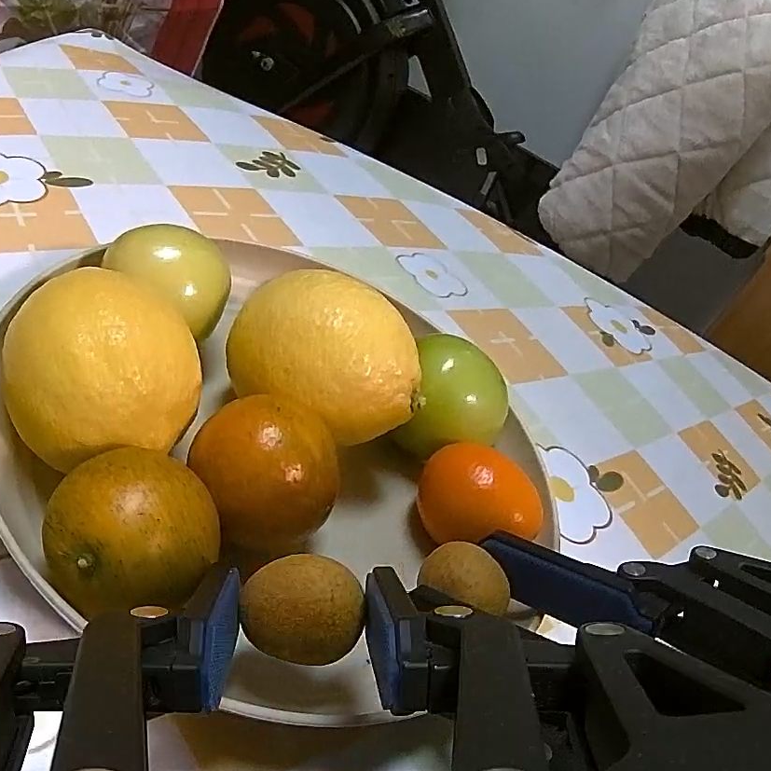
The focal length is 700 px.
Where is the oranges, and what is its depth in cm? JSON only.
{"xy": [264, 473], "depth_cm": 18.0}
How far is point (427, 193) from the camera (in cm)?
47.1
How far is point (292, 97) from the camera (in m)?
1.218
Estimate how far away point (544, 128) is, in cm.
122.8
